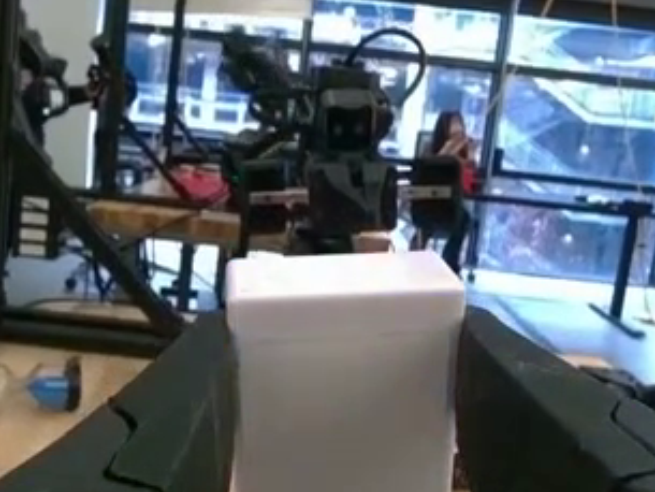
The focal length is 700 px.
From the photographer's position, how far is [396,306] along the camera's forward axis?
4.12 inches

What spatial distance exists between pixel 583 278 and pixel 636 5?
1695mm

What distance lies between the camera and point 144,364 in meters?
0.740

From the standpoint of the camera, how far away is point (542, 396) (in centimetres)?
7.8

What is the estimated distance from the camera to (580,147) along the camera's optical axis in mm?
4445

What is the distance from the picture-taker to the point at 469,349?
3.76 inches

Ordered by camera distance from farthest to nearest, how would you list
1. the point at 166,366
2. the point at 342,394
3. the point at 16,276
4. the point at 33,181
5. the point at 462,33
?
the point at 462,33, the point at 16,276, the point at 33,181, the point at 342,394, the point at 166,366

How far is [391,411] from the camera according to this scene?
10.9 centimetres

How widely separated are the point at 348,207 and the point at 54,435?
0.299 m

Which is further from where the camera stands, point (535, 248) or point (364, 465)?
point (535, 248)

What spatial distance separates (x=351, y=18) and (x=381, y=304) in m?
4.356

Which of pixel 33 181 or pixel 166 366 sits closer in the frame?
pixel 166 366

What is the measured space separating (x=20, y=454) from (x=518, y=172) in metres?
4.230

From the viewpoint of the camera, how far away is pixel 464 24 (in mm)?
4279

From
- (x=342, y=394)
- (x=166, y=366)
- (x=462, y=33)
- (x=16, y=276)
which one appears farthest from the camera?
(x=462, y=33)

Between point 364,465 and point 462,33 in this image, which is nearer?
point 364,465

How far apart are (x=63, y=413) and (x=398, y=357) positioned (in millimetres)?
560

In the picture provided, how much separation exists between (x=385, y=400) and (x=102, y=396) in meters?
0.587

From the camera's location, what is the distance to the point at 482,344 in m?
0.092

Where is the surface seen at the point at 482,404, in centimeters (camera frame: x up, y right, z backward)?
(-2.0, 1.9, -8.9)

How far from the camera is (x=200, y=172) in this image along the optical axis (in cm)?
201.1

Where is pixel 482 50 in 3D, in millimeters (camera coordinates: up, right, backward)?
(1194, 937, -4308)

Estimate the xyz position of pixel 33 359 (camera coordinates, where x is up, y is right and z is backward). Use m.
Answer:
(-0.116, -0.301, -0.702)
